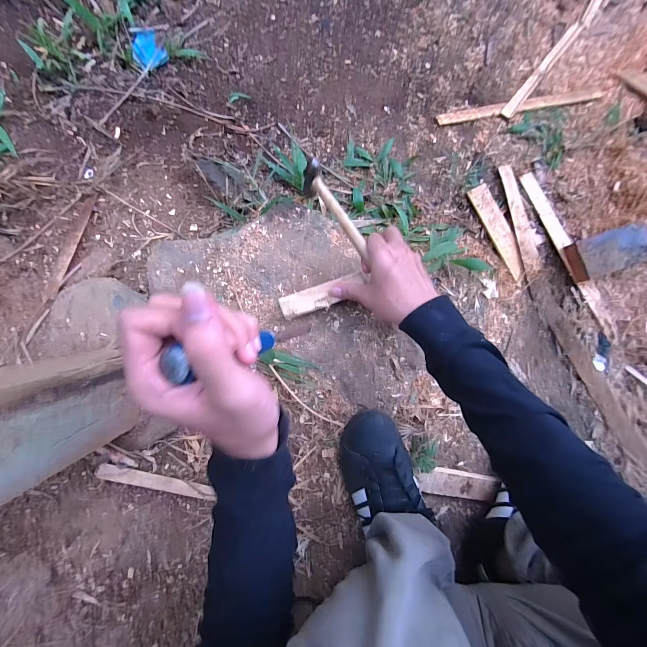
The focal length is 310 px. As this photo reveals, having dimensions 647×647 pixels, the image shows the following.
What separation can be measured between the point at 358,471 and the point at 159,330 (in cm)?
39.3

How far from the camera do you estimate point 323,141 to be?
2.126 ft

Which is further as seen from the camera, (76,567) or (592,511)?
(76,567)

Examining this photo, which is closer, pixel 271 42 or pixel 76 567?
pixel 76 567

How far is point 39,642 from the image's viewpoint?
1.250 ft

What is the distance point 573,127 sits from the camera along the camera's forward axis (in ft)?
2.33

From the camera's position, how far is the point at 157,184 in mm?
534

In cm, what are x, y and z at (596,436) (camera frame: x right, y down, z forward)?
(54.7, 22.7, 61.4)

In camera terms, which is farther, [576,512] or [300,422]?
[300,422]

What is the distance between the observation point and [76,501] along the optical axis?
1.321ft

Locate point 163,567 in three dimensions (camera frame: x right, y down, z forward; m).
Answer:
(-0.228, 0.348, 0.435)

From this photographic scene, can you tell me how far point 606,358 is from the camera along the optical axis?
2.079 feet

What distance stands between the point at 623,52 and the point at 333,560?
1.34 metres

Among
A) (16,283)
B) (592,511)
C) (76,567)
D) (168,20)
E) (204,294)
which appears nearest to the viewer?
(204,294)

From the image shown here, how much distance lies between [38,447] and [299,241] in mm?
359

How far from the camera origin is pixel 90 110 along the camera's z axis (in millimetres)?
570

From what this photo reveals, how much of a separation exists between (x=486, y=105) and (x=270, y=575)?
3.139 feet

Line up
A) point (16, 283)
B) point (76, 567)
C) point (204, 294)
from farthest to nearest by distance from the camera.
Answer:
1. point (16, 283)
2. point (76, 567)
3. point (204, 294)

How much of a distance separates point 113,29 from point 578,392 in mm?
1198

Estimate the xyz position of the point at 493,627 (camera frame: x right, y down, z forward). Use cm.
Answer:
(18.8, 33.6, 33.8)

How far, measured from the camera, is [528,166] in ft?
2.25

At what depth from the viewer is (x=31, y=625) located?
1.241ft

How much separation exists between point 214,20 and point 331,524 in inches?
41.37
